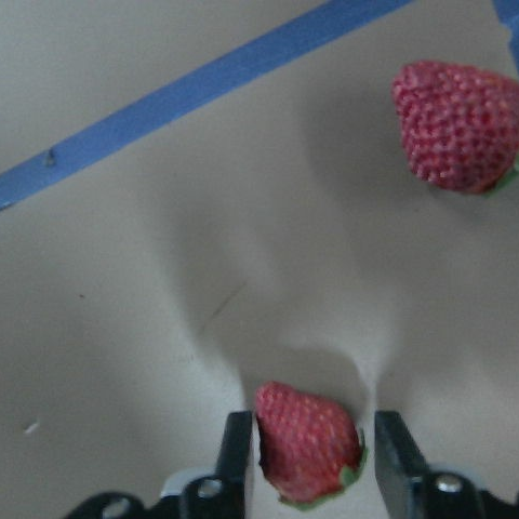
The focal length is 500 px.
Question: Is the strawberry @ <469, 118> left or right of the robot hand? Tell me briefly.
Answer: From what I can see, right.

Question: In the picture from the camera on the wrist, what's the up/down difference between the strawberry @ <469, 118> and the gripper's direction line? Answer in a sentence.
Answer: You need 9.5 cm up.

